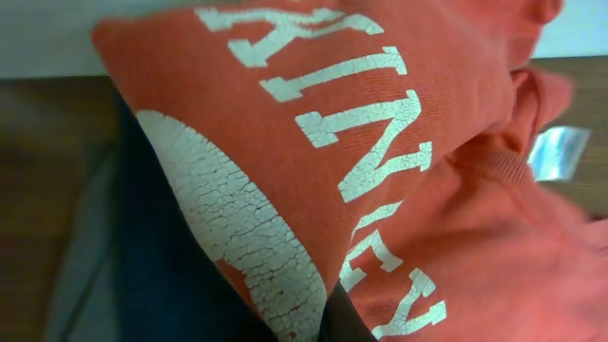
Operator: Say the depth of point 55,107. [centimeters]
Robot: 28.2 centimeters
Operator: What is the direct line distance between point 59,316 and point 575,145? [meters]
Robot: 0.417 meters
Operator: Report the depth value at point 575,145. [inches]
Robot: 10.1 inches
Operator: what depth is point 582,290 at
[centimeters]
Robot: 22.5 centimeters
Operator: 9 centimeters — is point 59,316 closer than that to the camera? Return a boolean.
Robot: False
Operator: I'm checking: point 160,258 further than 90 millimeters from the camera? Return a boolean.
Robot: True
